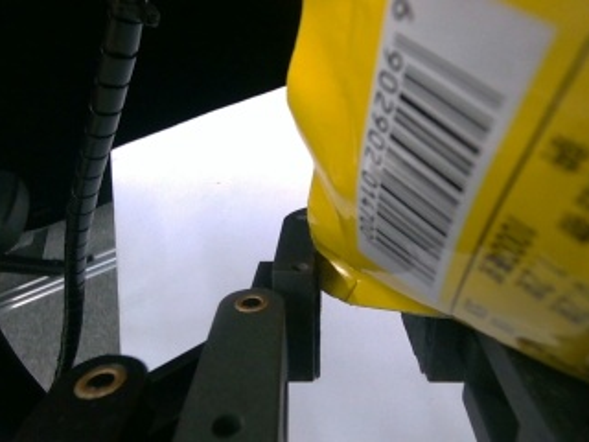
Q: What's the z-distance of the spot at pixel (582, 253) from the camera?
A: approximately 51 mm
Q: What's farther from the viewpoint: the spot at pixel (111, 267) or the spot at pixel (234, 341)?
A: the spot at pixel (111, 267)
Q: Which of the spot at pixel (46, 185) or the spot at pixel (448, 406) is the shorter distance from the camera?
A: the spot at pixel (448, 406)
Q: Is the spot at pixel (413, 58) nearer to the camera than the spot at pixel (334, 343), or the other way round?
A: the spot at pixel (413, 58)
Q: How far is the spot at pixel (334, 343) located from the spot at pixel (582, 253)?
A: approximately 176 mm
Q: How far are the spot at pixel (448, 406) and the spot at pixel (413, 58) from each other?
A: approximately 179 mm
